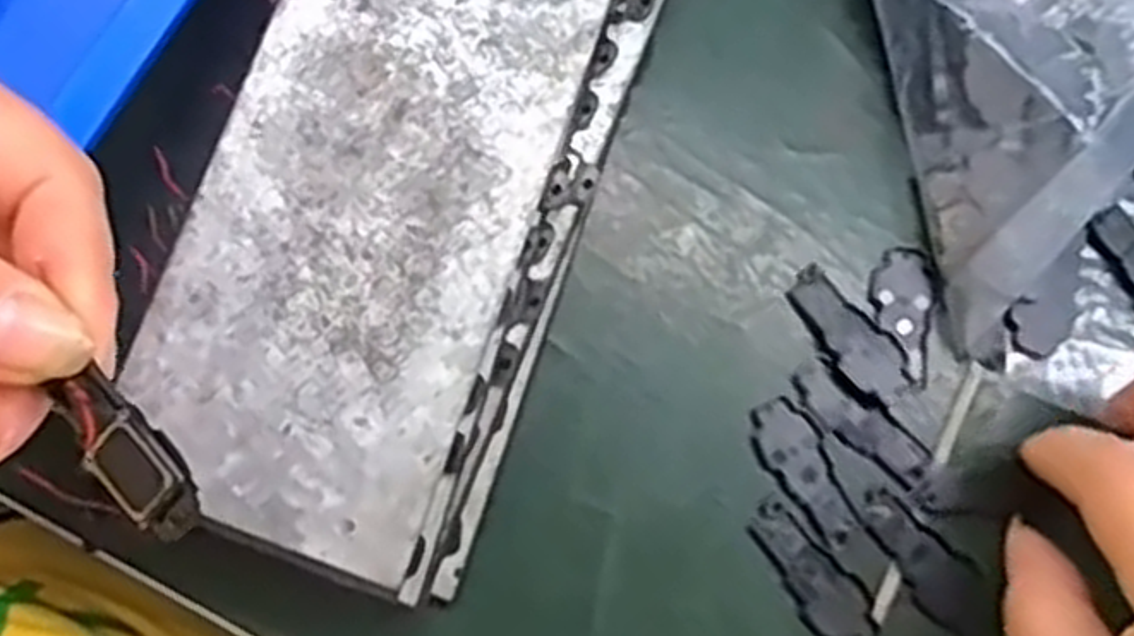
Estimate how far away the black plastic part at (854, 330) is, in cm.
32.5
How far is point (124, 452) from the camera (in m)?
0.210
